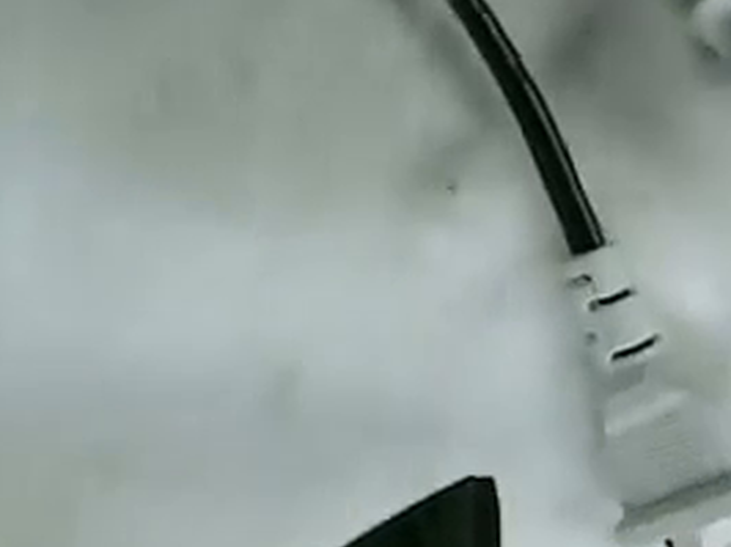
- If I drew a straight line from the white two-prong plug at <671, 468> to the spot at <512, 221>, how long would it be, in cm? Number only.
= 3.9
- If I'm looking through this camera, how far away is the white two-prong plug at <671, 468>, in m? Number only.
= 0.160
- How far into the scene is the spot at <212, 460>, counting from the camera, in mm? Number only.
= 164
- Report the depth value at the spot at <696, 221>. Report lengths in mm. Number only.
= 156
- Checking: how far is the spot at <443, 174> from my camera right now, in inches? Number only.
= 6.2
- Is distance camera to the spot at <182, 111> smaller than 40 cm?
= Yes.
